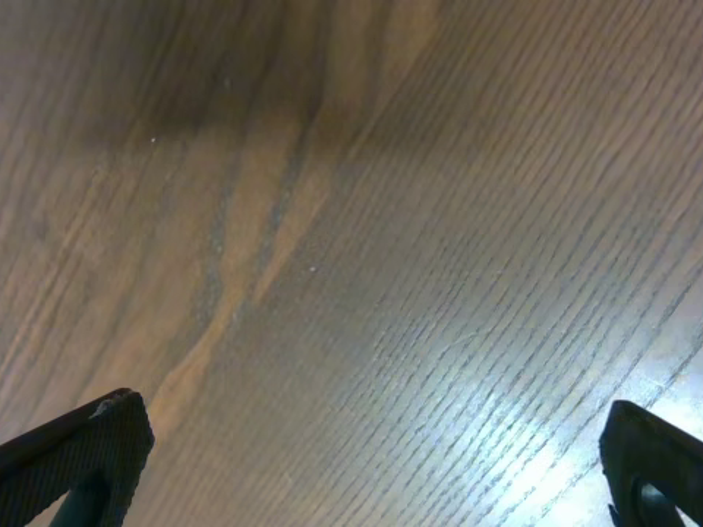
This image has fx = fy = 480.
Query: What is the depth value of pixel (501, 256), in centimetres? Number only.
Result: 19.7
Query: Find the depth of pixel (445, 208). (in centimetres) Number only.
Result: 19.7
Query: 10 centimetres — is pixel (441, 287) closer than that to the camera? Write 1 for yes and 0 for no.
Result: 0
